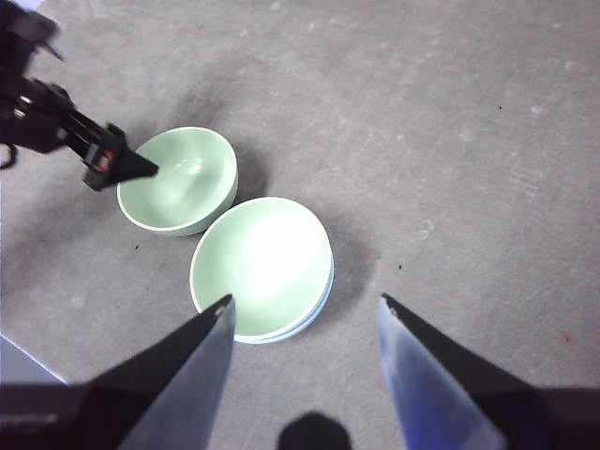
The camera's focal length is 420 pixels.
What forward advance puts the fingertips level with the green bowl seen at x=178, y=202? 0.368 m.
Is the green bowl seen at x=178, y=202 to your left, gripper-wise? Yep.
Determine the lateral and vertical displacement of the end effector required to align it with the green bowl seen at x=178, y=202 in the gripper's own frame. Left: 0.154 m, down: 0.087 m.
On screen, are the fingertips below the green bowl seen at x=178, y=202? Yep.
